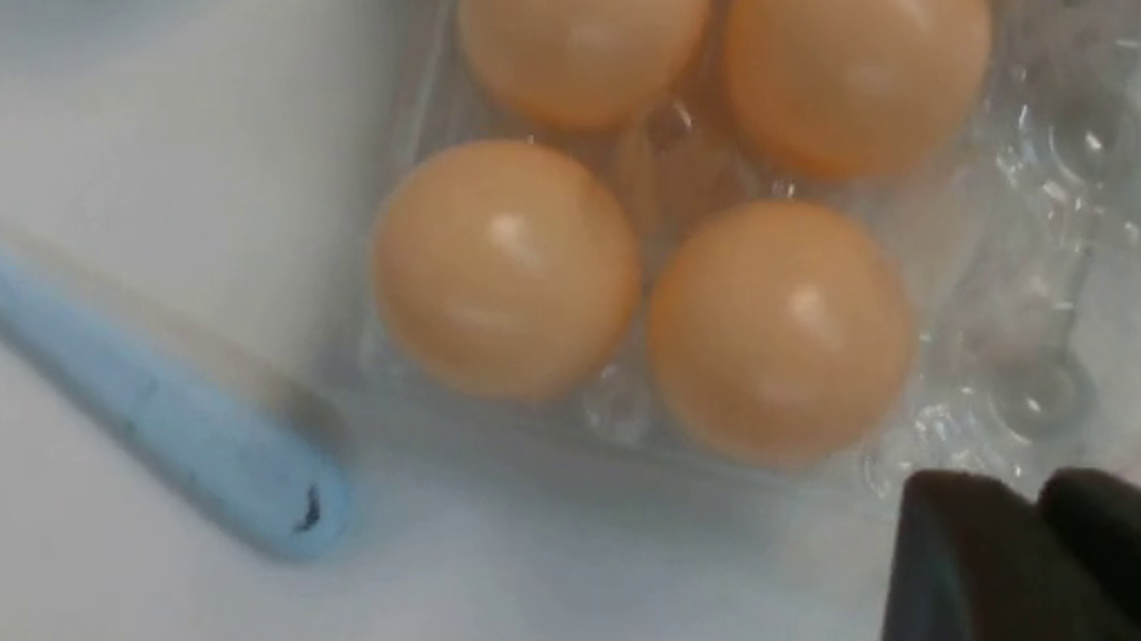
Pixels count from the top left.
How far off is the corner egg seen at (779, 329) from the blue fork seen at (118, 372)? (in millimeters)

I get 164 millimeters.

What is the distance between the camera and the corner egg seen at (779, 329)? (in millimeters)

218 millimeters.

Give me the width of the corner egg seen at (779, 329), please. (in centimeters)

Maybe 4.3 centimeters.

